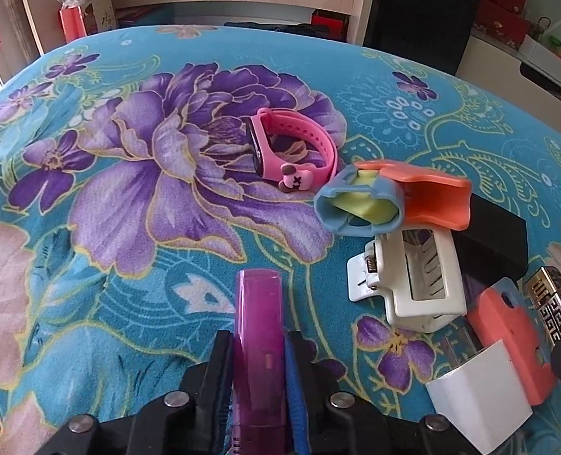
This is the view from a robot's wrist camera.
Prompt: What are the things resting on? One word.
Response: Tablecloth

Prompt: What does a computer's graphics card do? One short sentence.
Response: It processes images and sends them to the display.

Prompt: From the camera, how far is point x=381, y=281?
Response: 12.3 cm

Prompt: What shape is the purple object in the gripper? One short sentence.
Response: It is long and narrow with straight sides.

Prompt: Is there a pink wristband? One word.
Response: Yes

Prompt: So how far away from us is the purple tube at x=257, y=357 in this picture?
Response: 10.8 cm

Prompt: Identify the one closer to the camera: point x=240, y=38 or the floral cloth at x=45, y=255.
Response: The floral cloth at x=45, y=255

